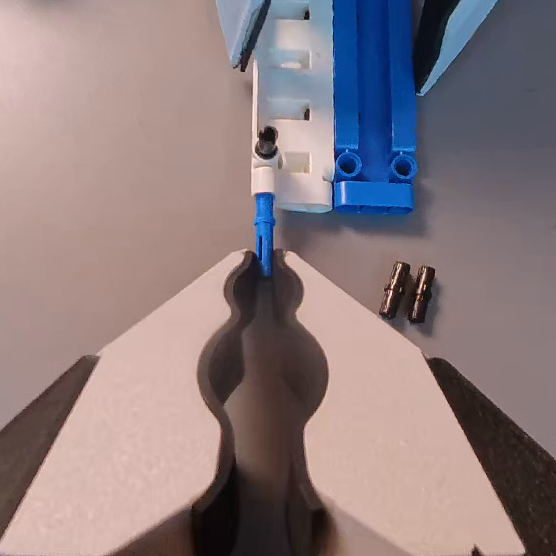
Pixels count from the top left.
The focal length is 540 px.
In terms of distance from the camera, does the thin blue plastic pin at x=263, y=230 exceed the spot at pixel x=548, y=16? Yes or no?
No
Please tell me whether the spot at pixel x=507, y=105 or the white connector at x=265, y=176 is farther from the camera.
The spot at pixel x=507, y=105
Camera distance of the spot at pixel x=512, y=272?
0.164 meters
